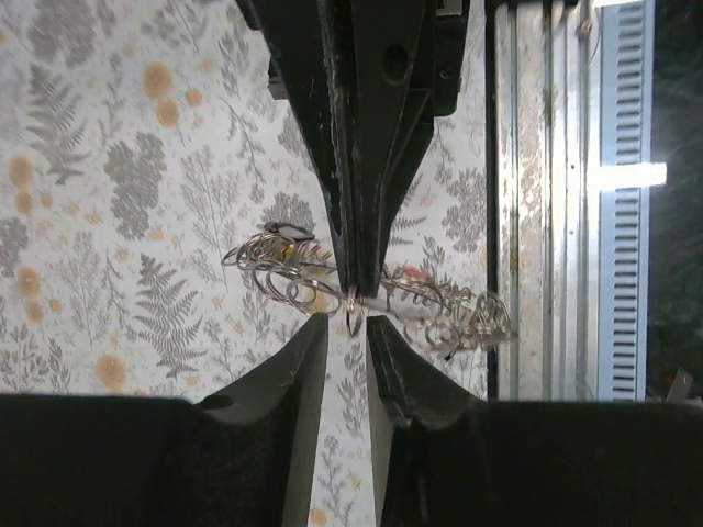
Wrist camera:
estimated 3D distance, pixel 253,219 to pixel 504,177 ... 27 cm
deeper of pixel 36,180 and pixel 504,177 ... pixel 36,180
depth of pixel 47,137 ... 54 cm
